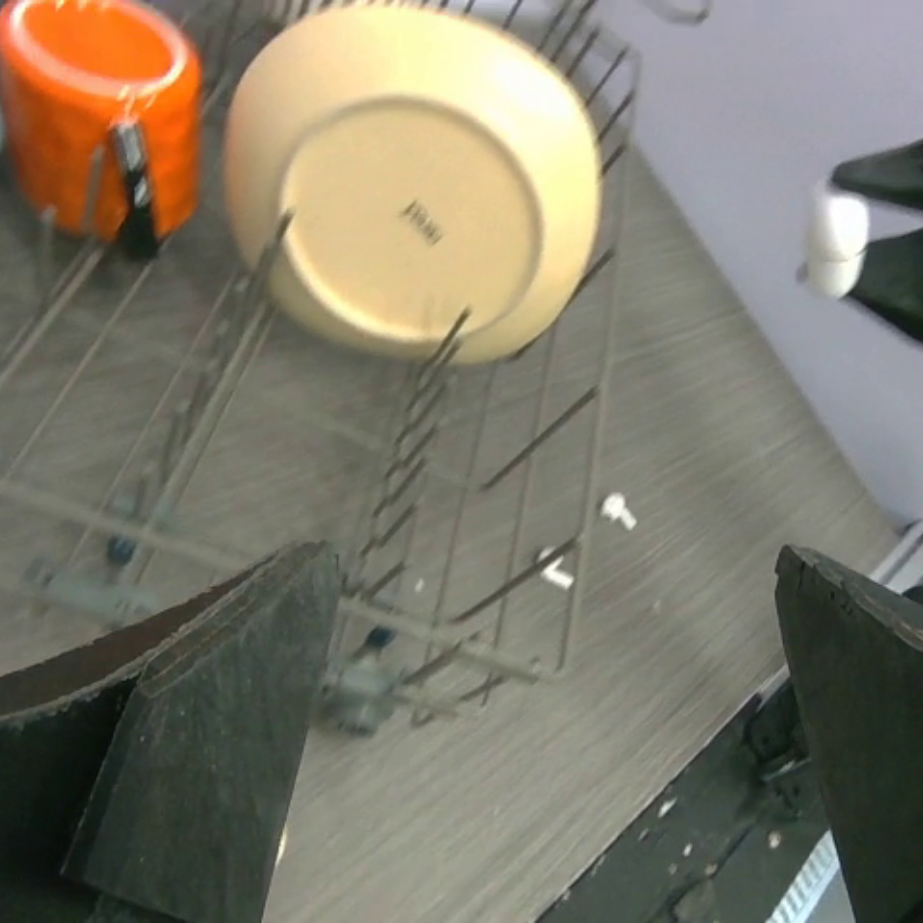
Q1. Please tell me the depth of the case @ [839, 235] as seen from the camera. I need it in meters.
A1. 0.325m

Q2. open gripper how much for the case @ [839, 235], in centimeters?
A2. 2.5cm

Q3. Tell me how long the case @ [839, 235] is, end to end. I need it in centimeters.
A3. 4.4cm

